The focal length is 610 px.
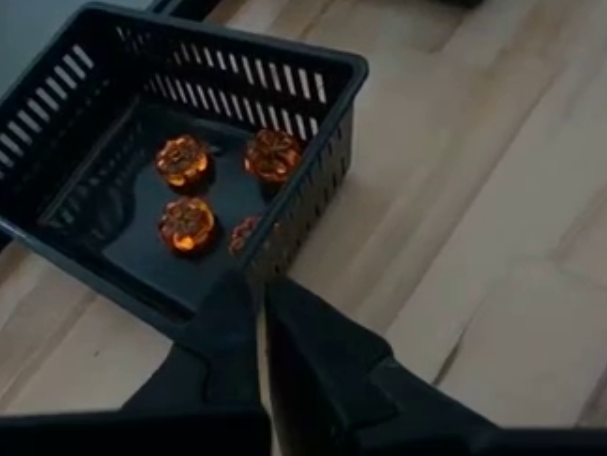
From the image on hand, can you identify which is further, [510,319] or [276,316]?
[510,319]

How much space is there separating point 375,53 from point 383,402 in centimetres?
23.6

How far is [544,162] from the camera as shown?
0.230m

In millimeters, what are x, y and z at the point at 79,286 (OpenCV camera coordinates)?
(-99, 26, 258)

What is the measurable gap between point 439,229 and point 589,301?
5.3 centimetres

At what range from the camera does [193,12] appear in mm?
318

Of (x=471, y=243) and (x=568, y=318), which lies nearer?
(x=568, y=318)

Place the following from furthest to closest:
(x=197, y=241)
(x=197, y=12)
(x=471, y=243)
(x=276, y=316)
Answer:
(x=197, y=12)
(x=197, y=241)
(x=471, y=243)
(x=276, y=316)

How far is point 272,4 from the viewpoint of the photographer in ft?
1.038

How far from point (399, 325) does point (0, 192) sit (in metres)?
0.182

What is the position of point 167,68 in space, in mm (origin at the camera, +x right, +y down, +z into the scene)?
(-62, -73, 270)

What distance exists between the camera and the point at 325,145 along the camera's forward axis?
0.649 feet

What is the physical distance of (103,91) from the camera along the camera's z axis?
0.942ft

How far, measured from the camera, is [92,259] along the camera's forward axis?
10.16 inches

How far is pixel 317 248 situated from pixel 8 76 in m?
1.840

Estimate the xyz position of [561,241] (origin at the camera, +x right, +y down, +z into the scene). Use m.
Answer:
(0.085, 0.004, 0.214)

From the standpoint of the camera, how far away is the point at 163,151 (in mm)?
263

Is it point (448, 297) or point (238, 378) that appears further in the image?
point (448, 297)

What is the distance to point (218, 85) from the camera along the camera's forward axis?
25.8cm

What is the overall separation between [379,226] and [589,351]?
0.080m

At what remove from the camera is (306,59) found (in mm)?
215

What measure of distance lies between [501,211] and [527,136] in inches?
1.33

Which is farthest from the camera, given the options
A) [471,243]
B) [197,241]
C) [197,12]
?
[197,12]
